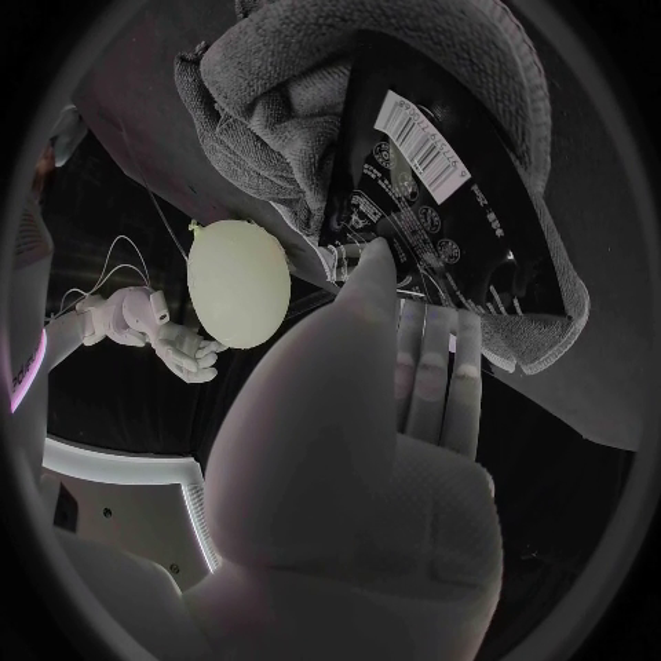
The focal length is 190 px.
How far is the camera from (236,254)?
0.224m

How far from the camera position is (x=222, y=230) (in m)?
0.218

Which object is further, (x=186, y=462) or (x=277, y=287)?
(x=186, y=462)

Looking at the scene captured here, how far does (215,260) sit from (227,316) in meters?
0.064

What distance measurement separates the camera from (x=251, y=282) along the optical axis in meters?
0.240

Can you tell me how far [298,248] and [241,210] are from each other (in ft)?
0.320

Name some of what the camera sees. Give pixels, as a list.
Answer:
- barcode sticker [420, 145]

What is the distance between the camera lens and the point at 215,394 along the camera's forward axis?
46.65 inches

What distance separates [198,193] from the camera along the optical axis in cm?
24.1

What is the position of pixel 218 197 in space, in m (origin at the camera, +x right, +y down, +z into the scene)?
(-0.171, -0.160, 0.223)

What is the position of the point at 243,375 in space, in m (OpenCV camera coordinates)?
(-0.543, 0.213, 1.053)

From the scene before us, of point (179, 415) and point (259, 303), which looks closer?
point (259, 303)

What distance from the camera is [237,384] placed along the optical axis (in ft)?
3.500

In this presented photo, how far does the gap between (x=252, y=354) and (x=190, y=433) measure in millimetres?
923

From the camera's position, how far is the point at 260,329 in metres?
0.273

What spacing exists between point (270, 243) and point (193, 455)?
5.885 feet

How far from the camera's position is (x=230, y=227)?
0.224m
